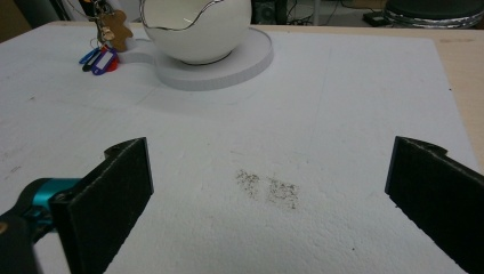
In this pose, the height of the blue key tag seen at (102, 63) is 0.021 m.
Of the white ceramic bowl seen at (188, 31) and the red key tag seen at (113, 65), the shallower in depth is the white ceramic bowl.
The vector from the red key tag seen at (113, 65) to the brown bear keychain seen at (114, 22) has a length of 0.060 m.
